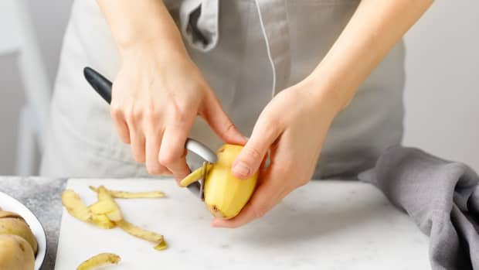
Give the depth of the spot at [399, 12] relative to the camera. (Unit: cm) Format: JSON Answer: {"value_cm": 115.0}
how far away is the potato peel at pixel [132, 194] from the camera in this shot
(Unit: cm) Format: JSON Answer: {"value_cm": 117.4}
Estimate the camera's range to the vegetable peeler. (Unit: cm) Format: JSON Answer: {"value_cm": 108.2}
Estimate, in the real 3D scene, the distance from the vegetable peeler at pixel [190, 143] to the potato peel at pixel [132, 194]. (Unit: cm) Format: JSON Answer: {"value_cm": 12.4}
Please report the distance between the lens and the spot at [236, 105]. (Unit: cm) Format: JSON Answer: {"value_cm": 125.8}
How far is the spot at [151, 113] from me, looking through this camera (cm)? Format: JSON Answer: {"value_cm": 108.9}
